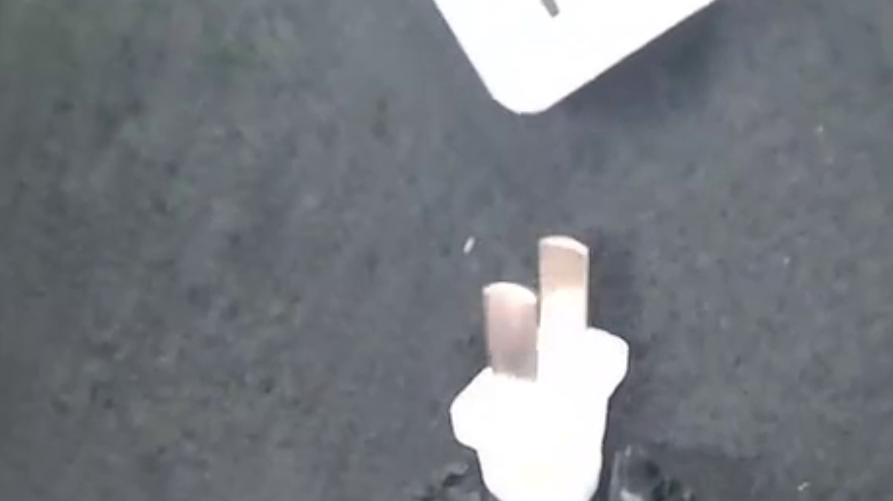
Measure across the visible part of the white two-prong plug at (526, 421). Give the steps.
Physical size: about 2.0 cm
Edge pixels: (451, 409), (603, 435)
Size in pixels = sqrt((603 - 451)^2 + (435 - 409)^2) = 154 px
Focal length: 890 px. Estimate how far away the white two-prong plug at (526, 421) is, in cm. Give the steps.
Depth = focal length * physical size / size in pixels = 890 * 2.0 / 154 = 11.6 cm
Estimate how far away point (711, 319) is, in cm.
11.6
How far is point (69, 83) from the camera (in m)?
0.104
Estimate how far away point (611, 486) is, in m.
0.119
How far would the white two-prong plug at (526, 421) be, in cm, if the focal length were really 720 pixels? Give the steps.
Depth = focal length * physical size / size in pixels = 720 * 2.0 / 154 = 9.4 cm
